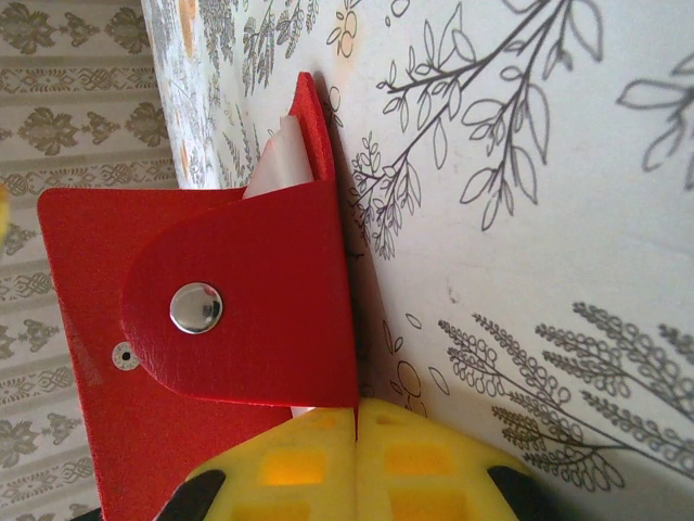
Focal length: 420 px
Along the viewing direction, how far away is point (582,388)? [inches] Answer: 2.0 in
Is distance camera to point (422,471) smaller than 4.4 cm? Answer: no
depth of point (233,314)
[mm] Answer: 88 mm
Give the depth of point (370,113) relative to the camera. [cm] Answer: 8.3 cm
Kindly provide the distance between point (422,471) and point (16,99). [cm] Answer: 74.7 cm
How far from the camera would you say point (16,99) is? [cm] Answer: 58.4 cm
